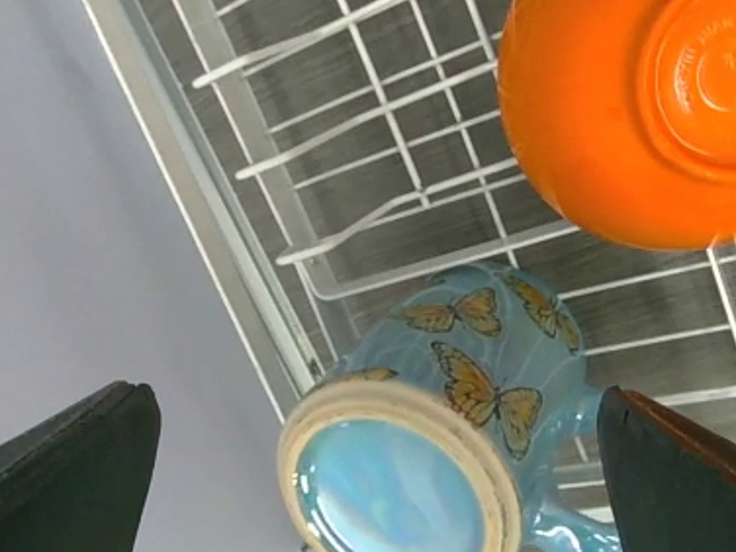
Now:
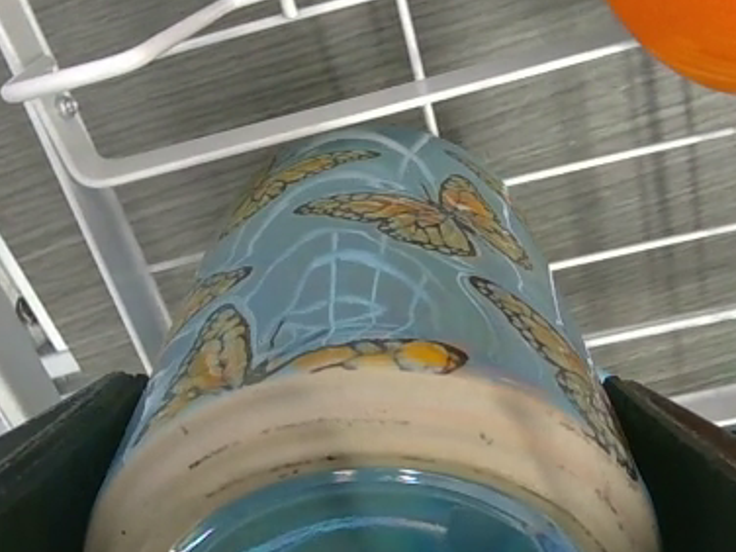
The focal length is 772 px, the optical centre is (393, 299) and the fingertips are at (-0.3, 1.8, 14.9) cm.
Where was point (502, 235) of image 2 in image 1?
[485, 319]
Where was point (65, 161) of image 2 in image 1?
[312, 289]
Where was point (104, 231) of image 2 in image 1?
[335, 325]
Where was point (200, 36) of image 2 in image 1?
[379, 219]
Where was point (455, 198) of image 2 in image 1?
[467, 302]
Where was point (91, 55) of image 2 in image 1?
[330, 231]
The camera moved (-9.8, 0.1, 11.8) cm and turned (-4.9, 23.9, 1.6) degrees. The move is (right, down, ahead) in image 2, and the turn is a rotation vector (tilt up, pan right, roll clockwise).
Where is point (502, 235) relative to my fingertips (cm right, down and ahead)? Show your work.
Same point in image 1: (485, 319)
Lens distortion: small
Corrected for the turn = (485, 319) rotated by (4.9, -23.9, -1.6) degrees = (155, 253)
Parallax in x = 155 - 502 = -347 px
Pixels from centre = 155 - 393 = -238 px
Depth = (focal length * move right - pixels from centre * move ahead) / parallax = (772 * (-9.8) - (-238) * 11.8) / (-347) = (-7565.6 - (-2808.4)) / (-347) = -4757.2 / (-347) = 13.7 cm
Right of the camera = (x - centre x) * depth / focal length = (502 - 393) * 13.7 / 772 = 1.9 cm
Down from the camera = (y - centre y) * depth / focal length = (235 - 299) * 13.7 / 772 = -1.1 cm
From the fingertips = (right, down, depth) - fingertips = (1.9, -1.1, 13.7) - (-0.3, 1.8, 14.9) = (2.2, -2.9, -1.2) cm
Would the fingertips close on that exact spot? no
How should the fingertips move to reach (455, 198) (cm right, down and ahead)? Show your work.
Same point in image 1: (467, 302)
Lens distortion: small
Corrected for the turn = (467, 302) rotated by (4.9, -23.9, -1.6) degrees = (134, 236)
Parallax in x = 134 - 455 = -321 px
Pixels from centre = 134 - 393 = -259 px
Depth = (focal length * move right - pixels from centre * move ahead) / parallax = (772 * (-9.8) - (-259) * 11.8) / (-321) = (-7565.6 - (-3056.2)) / (-321) = -4509.4 / (-321) = 14.0 cm
Right of the camera = (x - centre x) * depth / focal length = (455 - 393) * 14.0 / 772 = 1.1 cm
Down from the camera = (y - centre y) * depth / focal length = (198 - 299) * 14.0 / 772 = -1.8 cm
From the fingertips = (right, down, depth) - fingertips = (1.1, -1.8, 14.0) - (-0.3, 1.8, 14.9) = (1.4, -3.6, -0.9) cm
Would the fingertips close on that exact spot? no
